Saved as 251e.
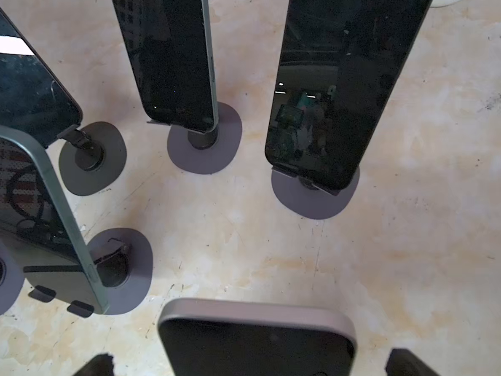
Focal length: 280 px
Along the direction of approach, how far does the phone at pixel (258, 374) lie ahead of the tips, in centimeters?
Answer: 1.2 centimetres in the pointing direction.
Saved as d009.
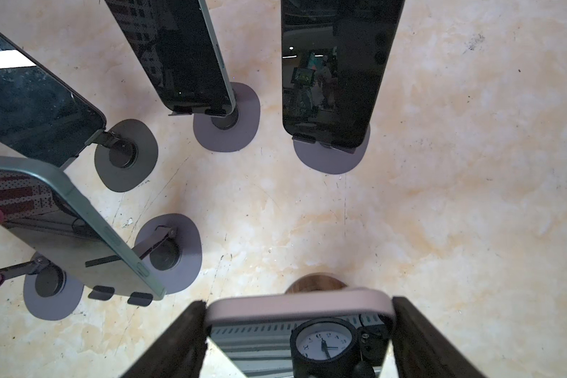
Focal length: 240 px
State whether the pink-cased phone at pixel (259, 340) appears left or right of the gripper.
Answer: For the pink-cased phone at pixel (259, 340), it's left.
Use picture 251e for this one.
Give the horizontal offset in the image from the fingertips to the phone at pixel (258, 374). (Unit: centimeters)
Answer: Roughly 0.4 centimetres right for the phone at pixel (258, 374).
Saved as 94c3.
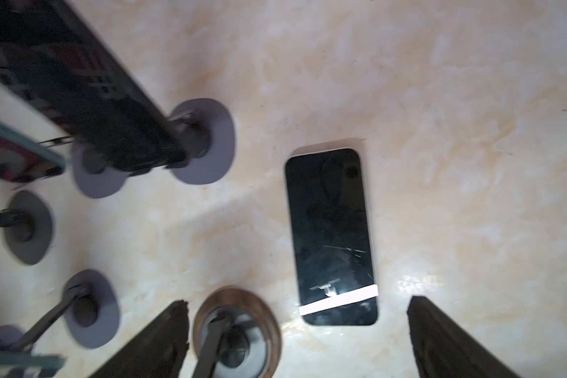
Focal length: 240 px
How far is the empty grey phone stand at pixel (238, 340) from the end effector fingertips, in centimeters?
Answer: 16.8 centimetres away.
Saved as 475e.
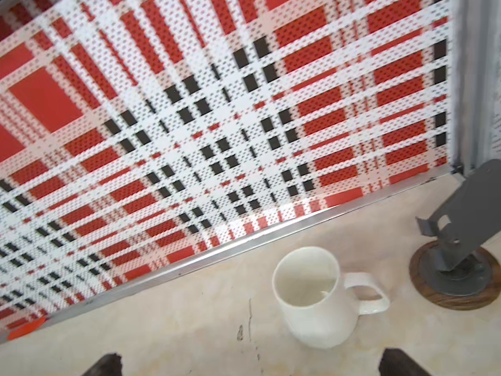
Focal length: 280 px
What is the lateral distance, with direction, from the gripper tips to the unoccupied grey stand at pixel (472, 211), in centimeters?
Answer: Looks like 22.3 centimetres right.
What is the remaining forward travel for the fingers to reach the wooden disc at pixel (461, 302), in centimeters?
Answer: 17.7 centimetres or so.
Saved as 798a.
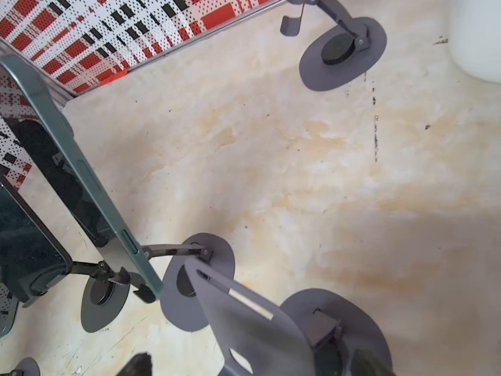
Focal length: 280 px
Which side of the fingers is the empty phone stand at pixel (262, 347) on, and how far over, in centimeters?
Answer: 0.5 centimetres right.
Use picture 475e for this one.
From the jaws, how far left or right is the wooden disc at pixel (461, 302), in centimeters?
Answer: Maybe 23.9 centimetres right.
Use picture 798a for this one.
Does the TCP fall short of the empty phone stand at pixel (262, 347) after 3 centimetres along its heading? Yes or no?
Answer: No
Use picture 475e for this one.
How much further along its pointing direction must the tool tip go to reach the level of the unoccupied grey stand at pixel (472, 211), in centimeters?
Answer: I'd say 18.9 centimetres.
